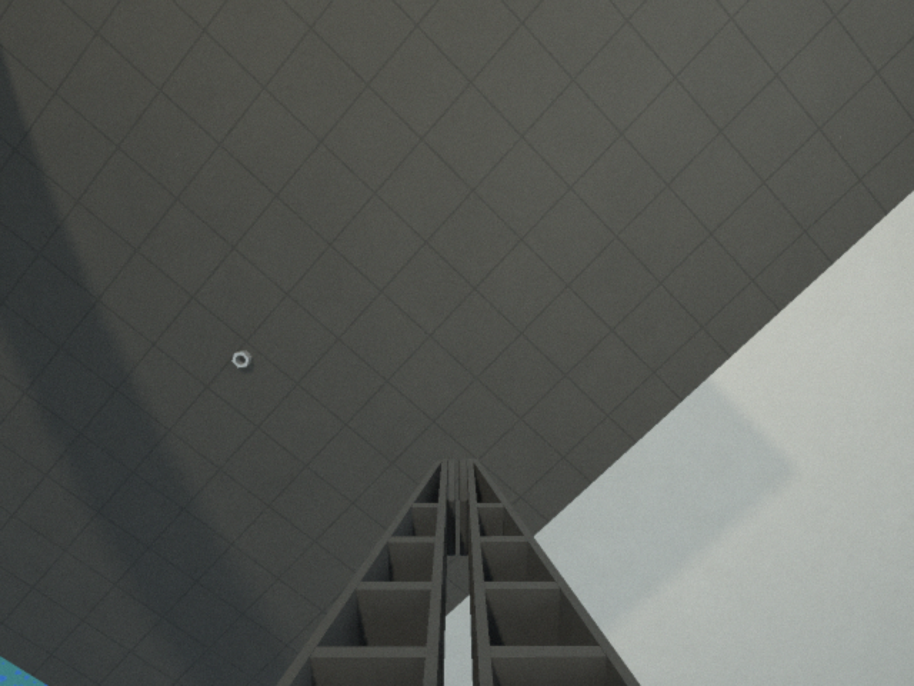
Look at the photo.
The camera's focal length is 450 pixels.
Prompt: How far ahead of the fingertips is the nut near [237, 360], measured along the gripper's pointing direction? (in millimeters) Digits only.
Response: 272

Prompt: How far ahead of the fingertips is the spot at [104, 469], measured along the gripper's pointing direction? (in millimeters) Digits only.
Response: 272

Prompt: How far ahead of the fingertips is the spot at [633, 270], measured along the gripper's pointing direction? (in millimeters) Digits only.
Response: 282

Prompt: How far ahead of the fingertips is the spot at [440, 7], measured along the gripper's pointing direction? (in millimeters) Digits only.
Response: 281

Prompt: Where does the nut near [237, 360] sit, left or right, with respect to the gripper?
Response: left

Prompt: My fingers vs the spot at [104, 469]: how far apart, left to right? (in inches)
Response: left by 12.8

